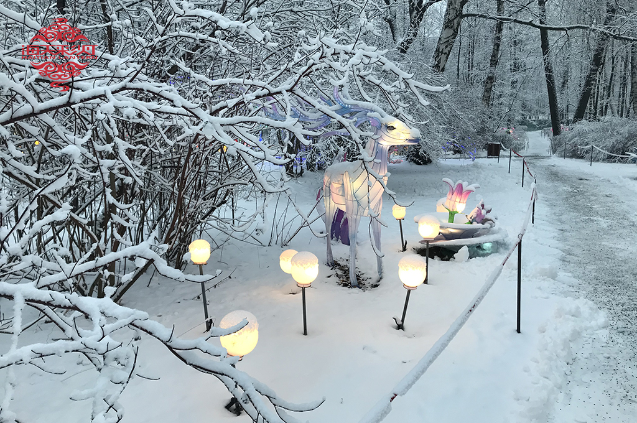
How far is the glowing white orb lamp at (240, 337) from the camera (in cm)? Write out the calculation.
Endpoints: (240, 310), (240, 357)
Physical size ≈ 31.3 cm
Size in the image = 357 - 310 = 47 px
Focal length ≈ 400 px
Distance from the camera = focal length * physical size / size in the image = 400 * 31.3 / 47 = 266.4 cm
